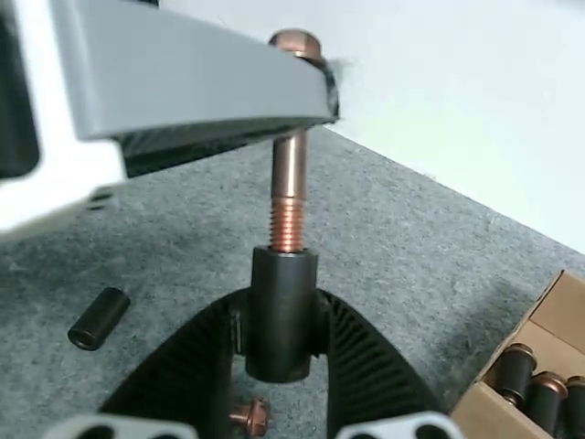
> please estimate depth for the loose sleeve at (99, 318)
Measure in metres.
Roughly 0.228 metres
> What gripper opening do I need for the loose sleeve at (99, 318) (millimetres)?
Roughly 19 millimetres
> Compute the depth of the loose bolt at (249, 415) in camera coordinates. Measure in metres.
Roughly 0.201 metres
